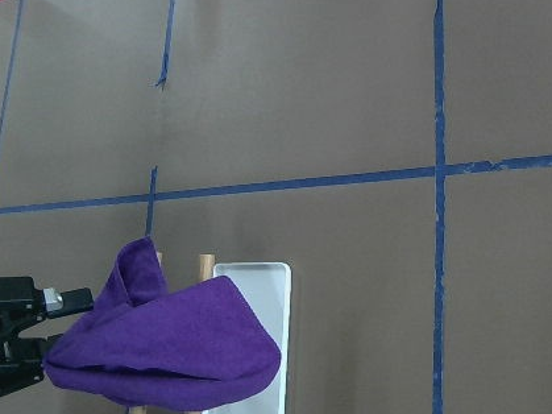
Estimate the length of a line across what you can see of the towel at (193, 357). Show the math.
Physical size ≈ 16.9 cm
Endpoints: (94, 307), (258, 391)
Apparent size = sqrt((258 - 94)^2 + (391 - 307)^2) = 184 px
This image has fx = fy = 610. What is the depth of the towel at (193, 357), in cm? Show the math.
Distance from the camera = focal length * physical size / apparent size = 610 * 16.9 / 184 = 56.0 cm
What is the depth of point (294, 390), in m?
0.621
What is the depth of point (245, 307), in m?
0.573
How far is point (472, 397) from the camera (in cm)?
52.1
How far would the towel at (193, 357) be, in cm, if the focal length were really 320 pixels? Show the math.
Distance from the camera = focal length * physical size / apparent size = 320 * 16.9 / 184 = 29.4 cm
